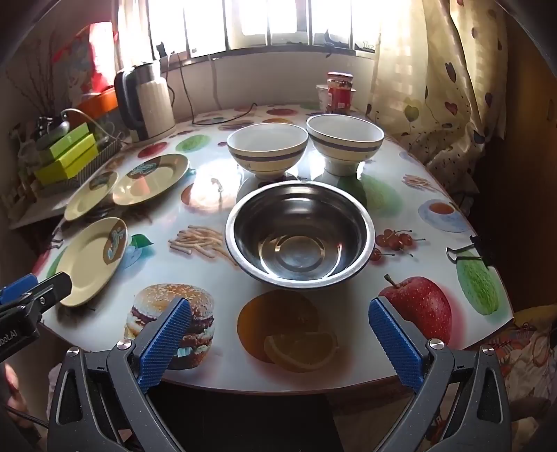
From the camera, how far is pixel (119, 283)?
187 millimetres
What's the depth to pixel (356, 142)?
228 millimetres
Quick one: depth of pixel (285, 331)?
156 millimetres
